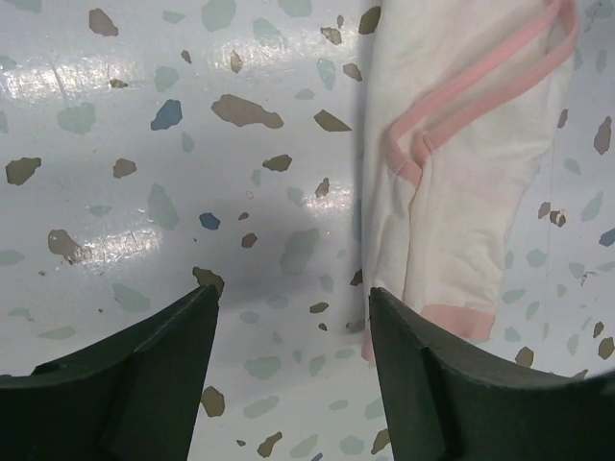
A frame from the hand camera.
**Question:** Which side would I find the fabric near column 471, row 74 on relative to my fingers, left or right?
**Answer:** right

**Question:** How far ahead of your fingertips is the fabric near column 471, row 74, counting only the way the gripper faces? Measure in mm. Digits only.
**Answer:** 85

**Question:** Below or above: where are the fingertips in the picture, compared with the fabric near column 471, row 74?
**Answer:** below

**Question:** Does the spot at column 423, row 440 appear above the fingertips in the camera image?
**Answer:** no

